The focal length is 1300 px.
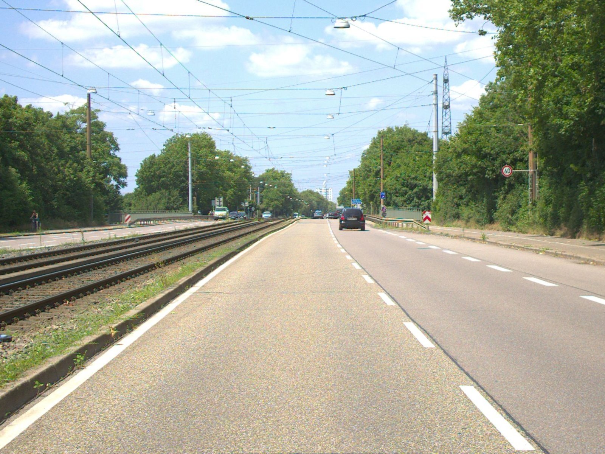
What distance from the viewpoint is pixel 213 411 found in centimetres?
970

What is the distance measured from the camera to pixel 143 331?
15790mm

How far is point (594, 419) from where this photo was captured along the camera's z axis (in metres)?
9.48

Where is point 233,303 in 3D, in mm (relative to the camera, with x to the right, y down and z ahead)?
(-1064, 1177, 20067)

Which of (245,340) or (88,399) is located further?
(245,340)

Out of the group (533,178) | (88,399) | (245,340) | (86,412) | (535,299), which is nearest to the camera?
(86,412)

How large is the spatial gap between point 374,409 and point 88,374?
314 cm

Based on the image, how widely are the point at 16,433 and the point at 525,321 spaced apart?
9.91 meters

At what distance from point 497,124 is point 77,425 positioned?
217 ft

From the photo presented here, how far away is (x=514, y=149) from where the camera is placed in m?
76.2

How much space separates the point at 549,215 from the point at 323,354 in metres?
52.6

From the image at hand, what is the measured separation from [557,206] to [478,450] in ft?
186

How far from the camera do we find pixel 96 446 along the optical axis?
27.0ft

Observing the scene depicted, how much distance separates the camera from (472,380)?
37.6 ft

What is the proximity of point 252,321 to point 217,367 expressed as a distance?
5.10 metres

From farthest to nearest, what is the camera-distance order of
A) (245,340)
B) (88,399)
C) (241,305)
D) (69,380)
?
(241,305), (245,340), (69,380), (88,399)

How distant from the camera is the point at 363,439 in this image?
335 inches

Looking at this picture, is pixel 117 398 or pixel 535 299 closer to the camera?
pixel 117 398

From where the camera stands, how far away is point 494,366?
490 inches

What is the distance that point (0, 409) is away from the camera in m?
8.95

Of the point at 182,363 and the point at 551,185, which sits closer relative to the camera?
the point at 182,363

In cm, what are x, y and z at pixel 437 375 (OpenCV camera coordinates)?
(122, 133, 1170)

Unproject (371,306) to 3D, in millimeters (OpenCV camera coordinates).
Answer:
(1054, 1193, 19650)
